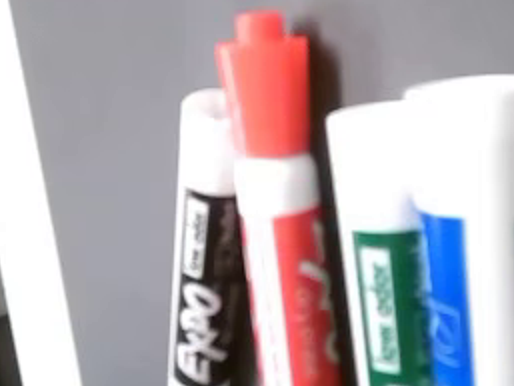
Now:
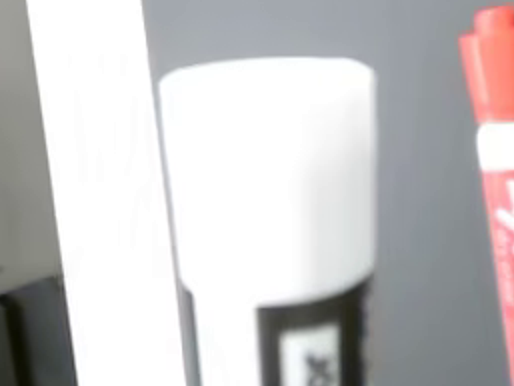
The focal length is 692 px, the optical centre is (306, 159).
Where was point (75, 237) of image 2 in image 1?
[16, 262]
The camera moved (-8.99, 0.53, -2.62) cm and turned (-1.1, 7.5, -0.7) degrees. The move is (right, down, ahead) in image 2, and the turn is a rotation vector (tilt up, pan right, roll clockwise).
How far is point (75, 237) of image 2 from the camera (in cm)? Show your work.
In image 1: (16, 262)
Lens distortion: small
With the camera's turn undone = (16, 262) rotated by (1.1, -7.5, 0.7) degrees = (-98, 251)
Parallax in x = -98 - 75 = -173 px
Pixels from centre = -98 - 306 = -404 px
Depth = (focal length * move right - pixels from centre * move ahead) / parallax = (692 * (-8.99) - (-404) * (-2.62)) / (-173) = (-6221.08 - 1058.48) / (-173) = -7279.56 / (-173) = 42.1 cm
